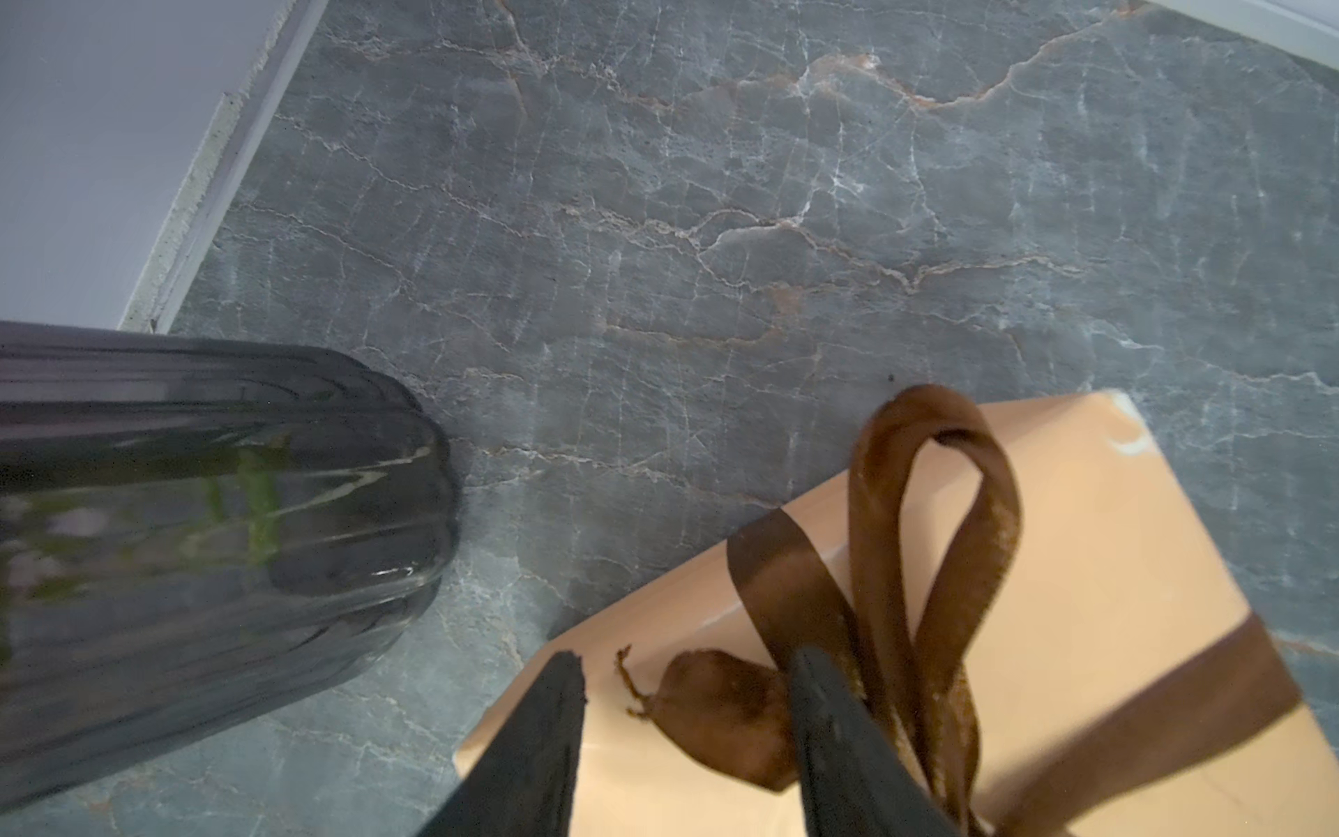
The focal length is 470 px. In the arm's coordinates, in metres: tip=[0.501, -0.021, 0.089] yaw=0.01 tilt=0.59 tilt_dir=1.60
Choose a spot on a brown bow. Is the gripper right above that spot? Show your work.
Brown bow: pixel (741, 719)
Going straight down, the gripper lands at: (676, 669)
Gap right in the image: about 0.013 m
Gap up in the image: about -0.007 m
Image right, in the arm's axes = (cos(yaw), sin(yaw)) = (cos(0.01), sin(0.01)) = (1.000, 0.010)
Image up, in the arm's axes = (-sin(yaw), cos(yaw)) = (-0.010, 1.000)
Move = gap right * image right + gap up * image up = 0.013 * (1.000, 0.010) + (-0.007) * (-0.010, 1.000) = (0.013, -0.007) m
Target = tip + move = (0.501, -0.021) + (0.013, -0.007) = (0.514, -0.028) m
Length of the move = sqrt(0.013^2 + (-0.007)^2) = 0.015 m
Lined up (within 0.02 m)? 0.015 < 0.02, so yes
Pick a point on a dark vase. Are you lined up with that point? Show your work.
Dark vase: pixel (230, 492)
Going straight down, the gripper lands at: (676, 669)
Gap right in the image: about -0.094 m
Gap up in the image: about 0.036 m
Image right, in the arm's axes = (cos(yaw), sin(yaw)) = (cos(0.01), sin(0.01)) = (1.000, 0.010)
Image up, in the arm's axes = (-sin(yaw), cos(yaw)) = (-0.010, 1.000)
Move = gap right * image right + gap up * image up = -0.094 * (1.000, 0.010) + 0.036 * (-0.010, 1.000) = (-0.094, 0.035) m
Target = tip + move = (0.501, -0.021) + (-0.094, 0.035) = (0.407, 0.014) m
Length of the move = sqrt((-0.094)^2 + 0.035^2) = 0.100 m
Lined up (within 0.02 m)? 0.100 >= 0.02, so no
